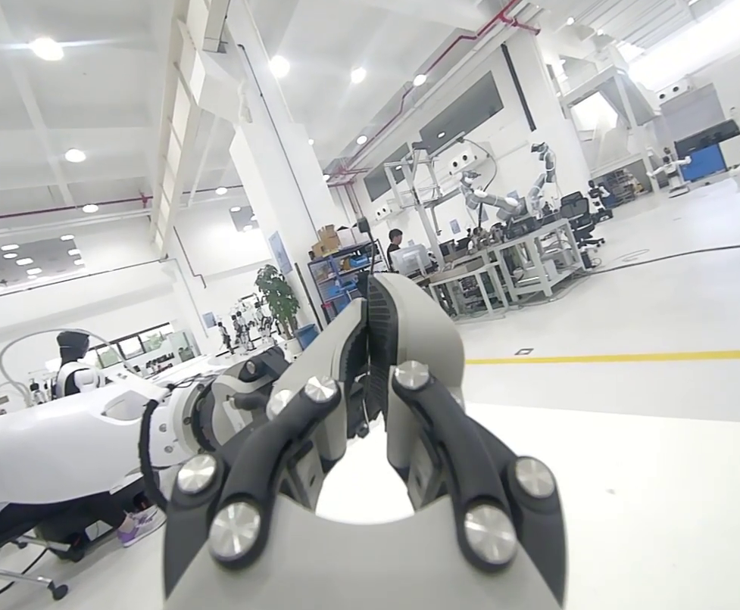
1. closest to cam between point (x=4, y=57) and point (x=649, y=466)?
point (x=649, y=466)
2. Could you estimate how far point (x=378, y=98) is from the camera? Answer in feet. Digits only.
21.8
3. i need the depth for point (x=294, y=252)
Answer in feet. Digits only.
16.4
4. Tell me the distance from the viewpoint to point (x=593, y=420). Answer in feet. Digits only.
1.9
5. Please estimate how far point (x=4, y=542) lies from point (x=378, y=98). Answer in feet. Digits only.
24.9
6. Tell me if point (x=103, y=64) is beyond 9 feet from the camera.
yes
